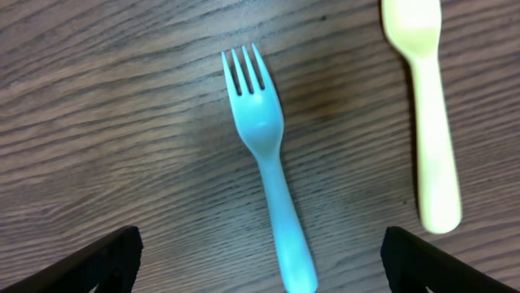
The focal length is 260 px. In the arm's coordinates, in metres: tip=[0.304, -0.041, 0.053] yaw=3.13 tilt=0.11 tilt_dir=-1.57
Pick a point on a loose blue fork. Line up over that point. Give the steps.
Loose blue fork: pixel (268, 163)
Where the gripper would land: (258, 172)
Gap right in the picture ~ 0.005 m
Gap up in the picture ~ 0.010 m
Picture right, in the arm's axes = (cos(yaw), sin(yaw)) = (cos(3.13), sin(3.13)) = (-1.000, 0.012)
Picture up, in the arm's axes = (-sin(yaw), cos(yaw)) = (-0.012, -1.000)
Move = gap right * picture right + gap up * picture up = 0.005 * (-1.000, 0.012) + 0.010 * (-0.012, -1.000) = (-0.005, -0.010) m
New position = tip + move = (0.304, -0.041) + (-0.005, -0.010) = (0.299, -0.051) m
Distance to move = sqrt((-0.005)**2 + (-0.010)**2) = 0.011 m
Already lined up (within 0.02 m)? 0.011 < 0.02, so yes
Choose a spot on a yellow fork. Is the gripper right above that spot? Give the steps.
Yellow fork: pixel (431, 123)
Where the gripper would land: (258, 172)
Gap right in the picture ~ 0.087 m
Gap up in the picture ~ 0.032 m
Picture right, in the arm's axes = (cos(yaw), sin(yaw)) = (cos(3.13), sin(3.13)) = (-1.000, 0.012)
Picture up, in the arm's axes = (-sin(yaw), cos(yaw)) = (-0.012, -1.000)
Move = gap right * picture right + gap up * picture up = 0.087 * (-1.000, 0.012) + 0.032 * (-0.012, -1.000) = (-0.087, -0.031) m
New position = tip + move = (0.304, -0.041) + (-0.087, -0.031) = (0.217, -0.072) m
Distance to move = sqrt((-0.087)**2 + (-0.031)**2) = 0.092 m
Lined up (within 0.02 m)? 0.092 >= 0.02, so no
